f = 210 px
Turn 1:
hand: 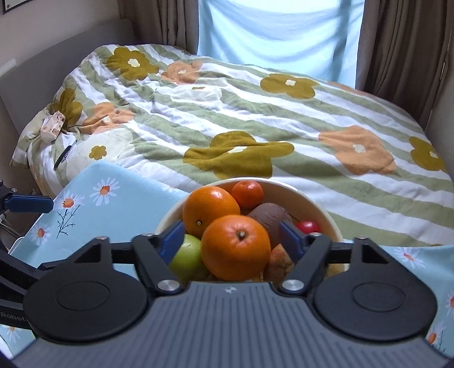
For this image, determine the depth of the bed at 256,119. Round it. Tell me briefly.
Depth: 74 cm.
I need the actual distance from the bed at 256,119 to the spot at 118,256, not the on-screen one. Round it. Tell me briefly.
Roughly 72 cm in a straight line.
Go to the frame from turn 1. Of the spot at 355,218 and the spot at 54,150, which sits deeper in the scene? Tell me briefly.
Probably the spot at 54,150.
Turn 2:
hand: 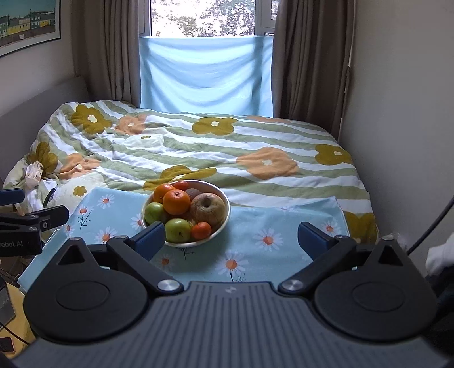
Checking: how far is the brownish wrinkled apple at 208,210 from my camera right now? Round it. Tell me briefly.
Its depth is about 42 cm.
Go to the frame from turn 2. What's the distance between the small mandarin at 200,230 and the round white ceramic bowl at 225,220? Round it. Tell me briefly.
roughly 7 cm
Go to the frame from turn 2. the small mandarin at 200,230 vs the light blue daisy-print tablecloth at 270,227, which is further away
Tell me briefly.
The light blue daisy-print tablecloth sits farther back.
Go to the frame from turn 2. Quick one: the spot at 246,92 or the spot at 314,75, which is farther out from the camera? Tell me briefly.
The spot at 246,92, by depth.
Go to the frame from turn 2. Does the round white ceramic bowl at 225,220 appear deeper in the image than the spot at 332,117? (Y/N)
N
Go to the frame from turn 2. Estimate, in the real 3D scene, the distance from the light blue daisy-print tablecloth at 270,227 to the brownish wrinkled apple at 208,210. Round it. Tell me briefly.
Looks like 15 cm.
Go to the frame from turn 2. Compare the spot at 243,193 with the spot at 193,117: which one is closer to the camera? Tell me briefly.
The spot at 243,193 is closer to the camera.
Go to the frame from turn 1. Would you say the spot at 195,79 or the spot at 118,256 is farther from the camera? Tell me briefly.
It's the spot at 195,79.
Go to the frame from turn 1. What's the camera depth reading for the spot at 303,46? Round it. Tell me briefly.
The camera is 114 cm from the spot at 303,46.
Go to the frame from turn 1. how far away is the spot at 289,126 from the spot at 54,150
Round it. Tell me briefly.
Estimated: 96 cm.
